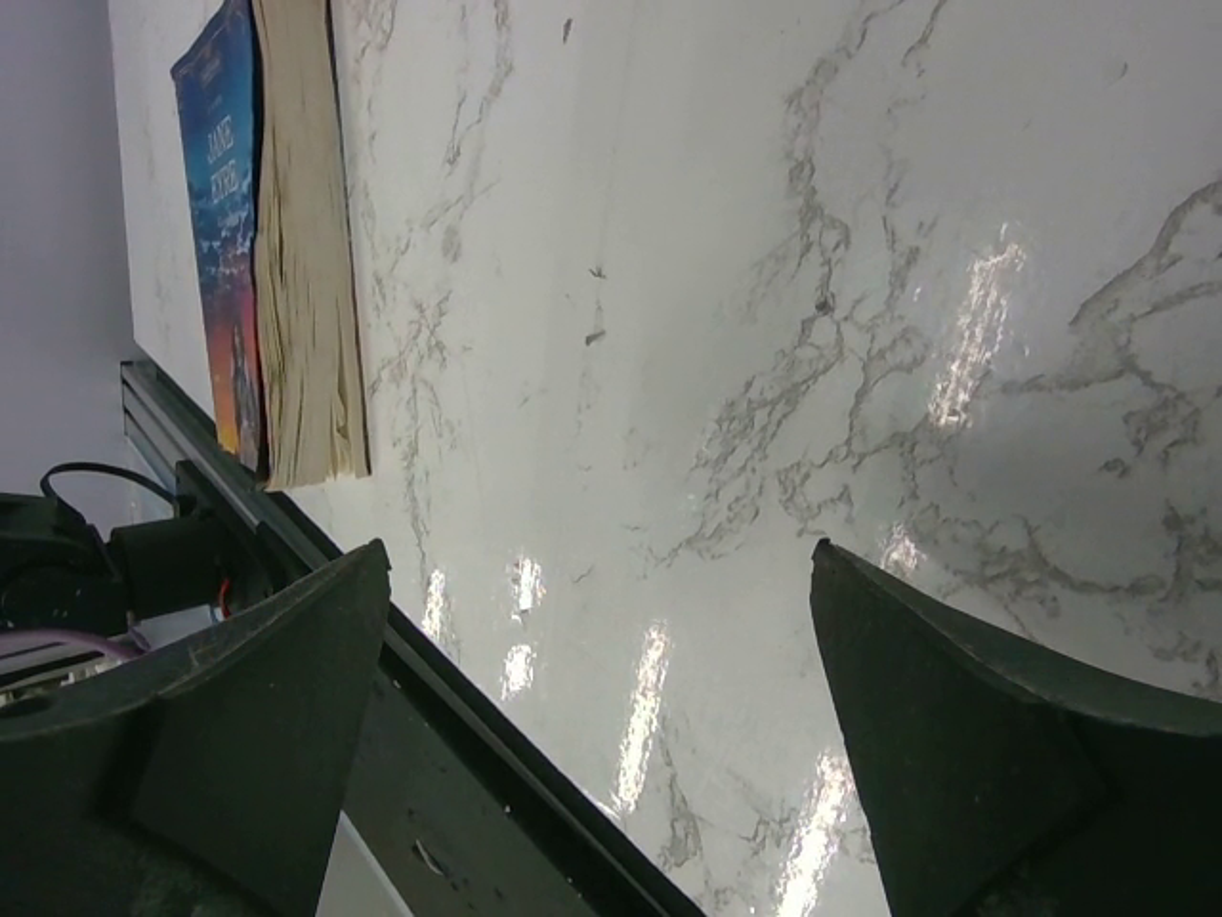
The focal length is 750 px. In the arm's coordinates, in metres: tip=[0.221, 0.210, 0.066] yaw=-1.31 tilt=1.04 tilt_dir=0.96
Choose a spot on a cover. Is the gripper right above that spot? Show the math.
Cover: pixel (214, 75)
Spot straight below the gripper: (764, 521)
Gap right in the image ≈ -0.283 m
Gap up in the image ≈ 0.170 m
Image right, in the arm's axes = (cos(yaw), sin(yaw)) = (cos(-1.31), sin(-1.31)) = (0.258, -0.966)
Image up, in the arm's axes = (-sin(yaw), cos(yaw)) = (0.966, 0.258)
Move = gap right * image right + gap up * image up = -0.283 * (0.258, -0.966) + 0.170 * (0.966, 0.258) = (0.091, 0.317) m
New position = tip + move = (0.221, 0.210) + (0.091, 0.317) = (0.312, 0.527) m
Length of the move = sqrt(0.091^2 + 0.317^2) = 0.330 m
Lined up (within 0.02 m)? 0.330 >= 0.02, so no
